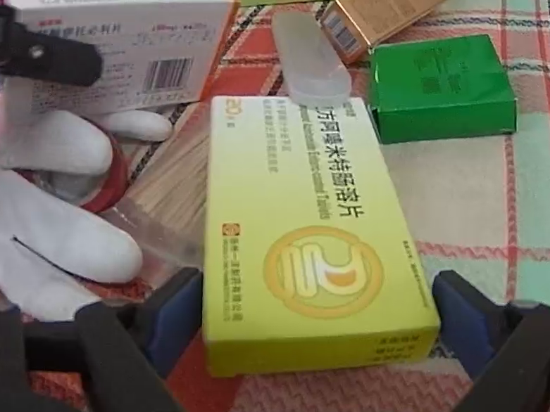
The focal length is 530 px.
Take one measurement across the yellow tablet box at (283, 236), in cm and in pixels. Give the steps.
Real size ≈ 5.5 cm
Endpoints: (206, 236), (410, 236)
Size in the image = 410 - 206 = 204 px
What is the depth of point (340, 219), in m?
0.145
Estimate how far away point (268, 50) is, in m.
0.318
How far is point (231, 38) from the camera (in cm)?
33.9
